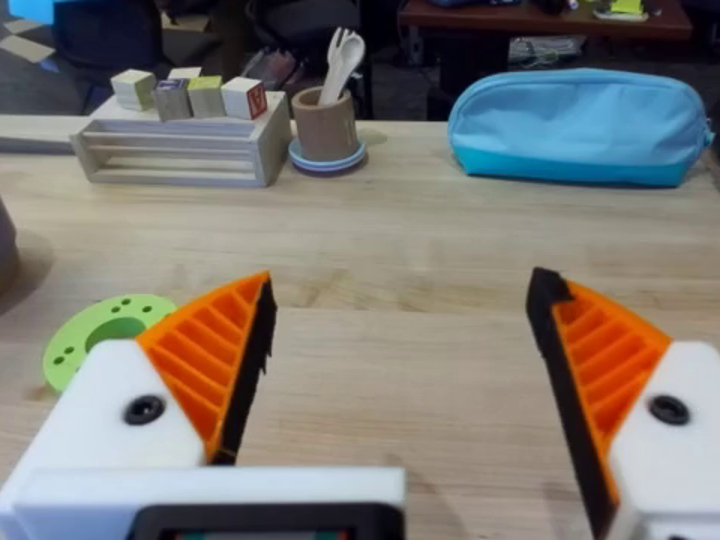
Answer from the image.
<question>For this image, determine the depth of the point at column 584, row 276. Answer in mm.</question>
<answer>Estimated at 417 mm.</answer>
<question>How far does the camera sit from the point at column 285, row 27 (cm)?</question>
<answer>The point at column 285, row 27 sits about 230.3 cm away.</answer>
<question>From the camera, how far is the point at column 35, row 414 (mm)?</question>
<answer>Approximately 351 mm.</answer>
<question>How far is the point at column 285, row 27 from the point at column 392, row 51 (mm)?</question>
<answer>Somewhere around 1117 mm.</answer>
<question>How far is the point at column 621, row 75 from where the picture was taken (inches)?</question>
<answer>Maybe 18.6 in.</answer>
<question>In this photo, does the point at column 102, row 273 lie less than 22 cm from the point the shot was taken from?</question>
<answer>no</answer>
